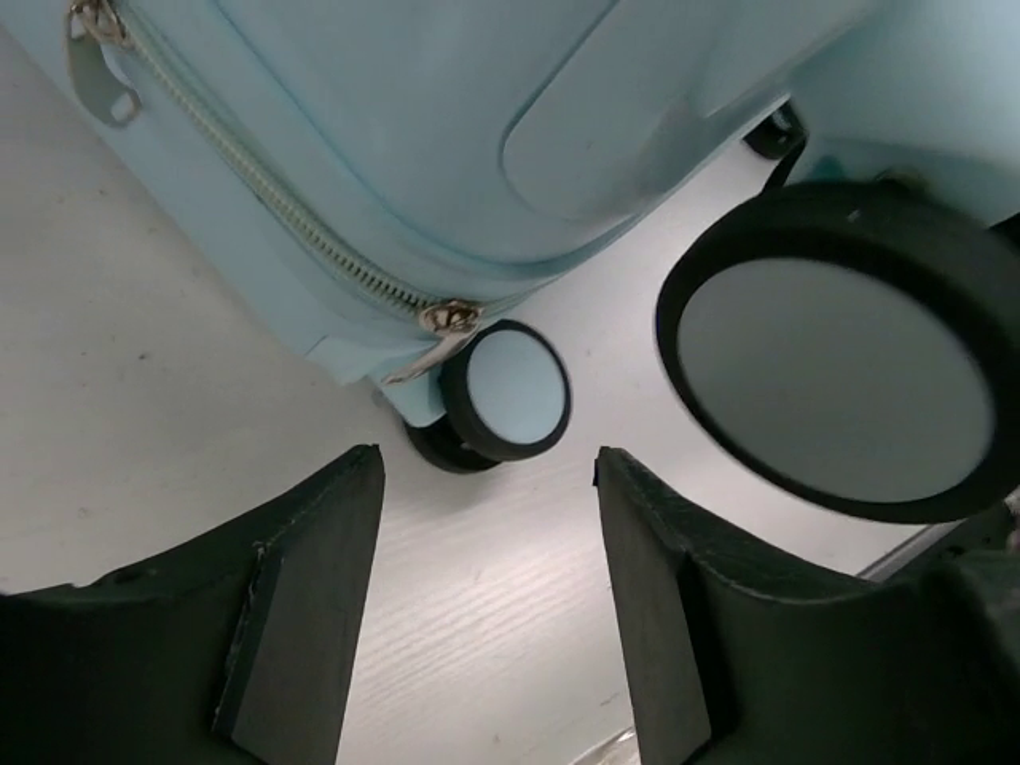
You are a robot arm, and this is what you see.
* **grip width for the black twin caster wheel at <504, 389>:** 5 cm
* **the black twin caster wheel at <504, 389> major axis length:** 7 cm
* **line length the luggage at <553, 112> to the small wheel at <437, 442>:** 17 cm
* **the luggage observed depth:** 11 cm
